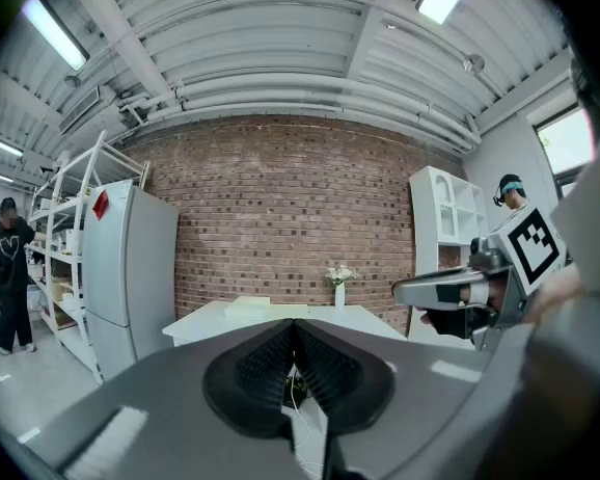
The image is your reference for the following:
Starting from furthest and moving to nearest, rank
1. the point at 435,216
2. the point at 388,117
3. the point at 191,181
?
the point at 388,117 > the point at 191,181 > the point at 435,216

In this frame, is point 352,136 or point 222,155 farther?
point 352,136

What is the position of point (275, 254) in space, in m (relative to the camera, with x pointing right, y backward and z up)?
(-0.195, -1.231, -0.112)

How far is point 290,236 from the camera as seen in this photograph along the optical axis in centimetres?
125.6

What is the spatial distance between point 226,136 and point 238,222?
0.906 meters

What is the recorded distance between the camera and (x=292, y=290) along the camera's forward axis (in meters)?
1.215

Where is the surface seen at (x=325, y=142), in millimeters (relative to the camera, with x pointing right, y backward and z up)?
(250, -1381, 946)

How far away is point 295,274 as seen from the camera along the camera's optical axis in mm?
1230

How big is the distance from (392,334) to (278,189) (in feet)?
4.217

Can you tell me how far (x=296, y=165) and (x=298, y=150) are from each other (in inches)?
6.86

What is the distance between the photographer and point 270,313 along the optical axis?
0.995 metres

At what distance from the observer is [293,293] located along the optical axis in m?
1.213

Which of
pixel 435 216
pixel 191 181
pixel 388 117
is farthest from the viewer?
pixel 388 117

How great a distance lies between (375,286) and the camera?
128.5 cm

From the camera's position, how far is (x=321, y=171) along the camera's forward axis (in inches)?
52.78

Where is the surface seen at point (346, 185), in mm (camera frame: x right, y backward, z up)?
(418, -1351, 495)

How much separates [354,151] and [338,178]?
1.247 feet

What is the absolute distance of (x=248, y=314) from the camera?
0.858 meters

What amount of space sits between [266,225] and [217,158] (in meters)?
0.815

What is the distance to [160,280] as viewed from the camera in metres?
0.889

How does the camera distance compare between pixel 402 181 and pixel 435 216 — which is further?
pixel 402 181

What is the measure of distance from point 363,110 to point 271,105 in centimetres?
93.4

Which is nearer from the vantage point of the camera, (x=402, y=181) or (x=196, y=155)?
(x=196, y=155)
